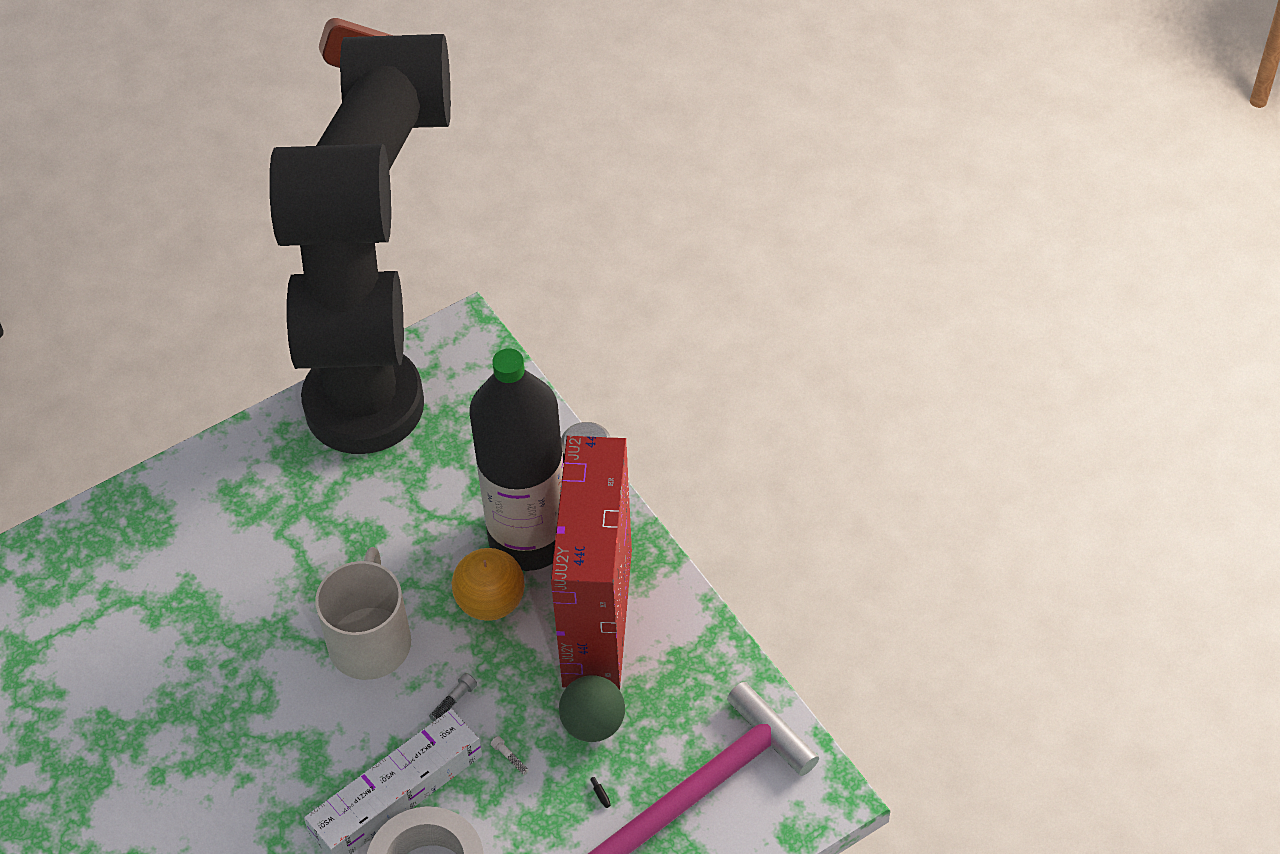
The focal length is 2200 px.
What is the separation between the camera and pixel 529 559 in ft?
7.64

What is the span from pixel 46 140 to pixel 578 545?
1843 millimetres

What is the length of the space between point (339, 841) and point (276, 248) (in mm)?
1522

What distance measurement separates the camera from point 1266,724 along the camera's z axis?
293.2cm

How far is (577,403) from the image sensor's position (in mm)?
3269

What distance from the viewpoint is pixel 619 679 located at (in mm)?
2244

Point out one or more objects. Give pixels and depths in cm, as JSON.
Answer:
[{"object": "plug", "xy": [600, 793], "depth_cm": 218.3}, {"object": "box", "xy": [394, 785], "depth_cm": 216.1}]

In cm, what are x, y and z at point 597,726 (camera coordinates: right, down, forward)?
(-4.2, 29.7, 218.1)

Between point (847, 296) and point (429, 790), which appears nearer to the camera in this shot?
point (429, 790)

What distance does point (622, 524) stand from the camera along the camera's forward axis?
2.19m

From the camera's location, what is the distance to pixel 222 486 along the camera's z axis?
242.0cm

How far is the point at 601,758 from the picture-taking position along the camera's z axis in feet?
7.27

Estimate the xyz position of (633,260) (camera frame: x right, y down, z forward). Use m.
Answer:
(-0.010, -0.259, 3.428)

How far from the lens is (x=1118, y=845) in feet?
9.30

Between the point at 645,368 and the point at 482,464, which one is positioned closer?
the point at 482,464

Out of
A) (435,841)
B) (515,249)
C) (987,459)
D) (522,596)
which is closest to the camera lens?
(435,841)

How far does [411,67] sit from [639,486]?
3.110ft

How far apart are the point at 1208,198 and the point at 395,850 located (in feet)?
6.29
